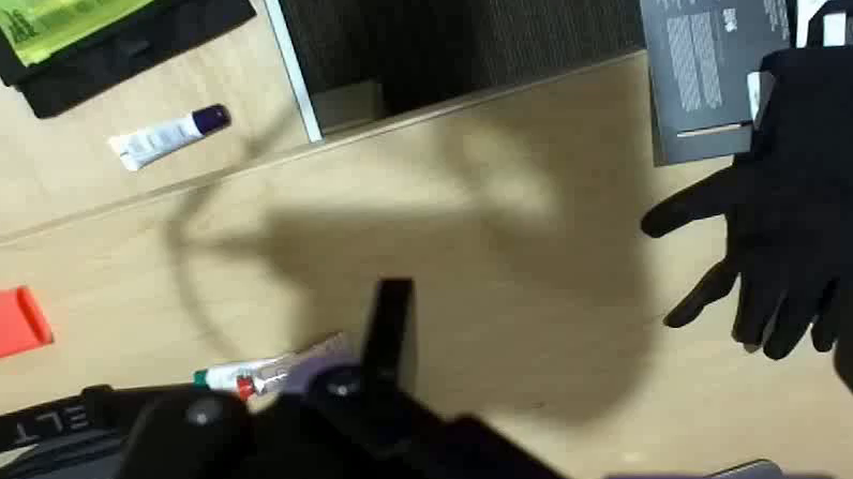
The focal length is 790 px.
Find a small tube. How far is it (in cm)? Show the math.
Position in the image: (144, 145)
Edges: (118, 155), (229, 120)
Size in pixels = sqrt((229 - 118)^2 + (155 - 120)^2) = 116 px
Real size: about 8.3 cm
Depth = focal length * real size / size in pixels = 790 * 8.3 / 116 = 56.5 cm
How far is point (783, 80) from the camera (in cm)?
50.6
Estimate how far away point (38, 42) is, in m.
0.514
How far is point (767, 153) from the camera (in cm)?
52.2
